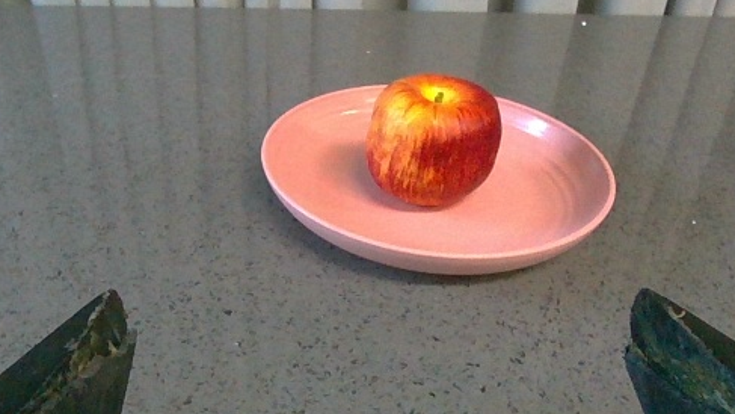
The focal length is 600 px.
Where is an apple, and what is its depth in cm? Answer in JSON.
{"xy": [436, 124], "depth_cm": 29.5}
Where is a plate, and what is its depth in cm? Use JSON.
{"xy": [547, 194], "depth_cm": 34.3}
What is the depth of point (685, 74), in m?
0.554
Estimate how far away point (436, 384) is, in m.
0.231
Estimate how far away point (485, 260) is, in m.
0.260
